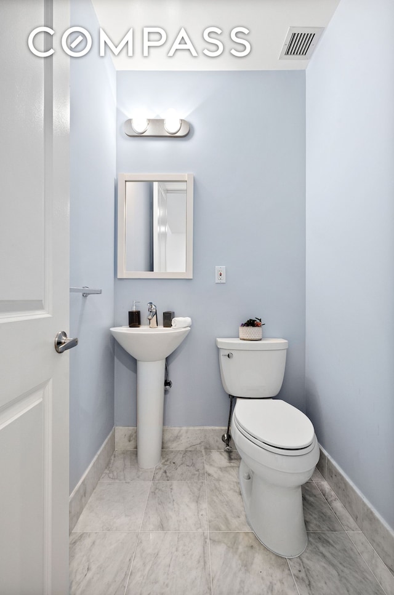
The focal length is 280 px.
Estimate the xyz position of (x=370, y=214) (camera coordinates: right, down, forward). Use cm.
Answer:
(70, -33, 115)

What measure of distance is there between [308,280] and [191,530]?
1.42 m

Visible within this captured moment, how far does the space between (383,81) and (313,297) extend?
3.38 ft

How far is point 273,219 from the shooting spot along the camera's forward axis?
181 centimetres

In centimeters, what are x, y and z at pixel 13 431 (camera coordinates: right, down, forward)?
(-37, 27, 58)

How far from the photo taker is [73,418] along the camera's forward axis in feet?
3.95

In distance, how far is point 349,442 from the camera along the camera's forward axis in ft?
4.19

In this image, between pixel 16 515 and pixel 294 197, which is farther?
pixel 294 197

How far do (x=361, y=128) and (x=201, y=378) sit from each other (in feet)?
5.02

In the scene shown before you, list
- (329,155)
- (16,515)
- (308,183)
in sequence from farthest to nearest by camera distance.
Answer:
(308,183) > (329,155) > (16,515)

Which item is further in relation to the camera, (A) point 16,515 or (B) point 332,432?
(B) point 332,432

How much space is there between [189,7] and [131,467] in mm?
2447

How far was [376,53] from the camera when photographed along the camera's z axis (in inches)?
43.3

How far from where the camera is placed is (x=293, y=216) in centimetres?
181

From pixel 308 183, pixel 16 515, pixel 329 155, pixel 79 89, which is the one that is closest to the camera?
pixel 16 515

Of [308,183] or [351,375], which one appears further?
[308,183]

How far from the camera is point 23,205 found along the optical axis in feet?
2.02

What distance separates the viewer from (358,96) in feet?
4.01

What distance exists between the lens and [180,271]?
179 centimetres

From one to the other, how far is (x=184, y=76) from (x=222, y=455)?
2367 millimetres

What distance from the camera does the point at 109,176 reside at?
5.54 ft

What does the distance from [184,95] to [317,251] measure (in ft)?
4.24

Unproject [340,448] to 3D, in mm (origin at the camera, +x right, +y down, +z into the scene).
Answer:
(684, 721, 1355)
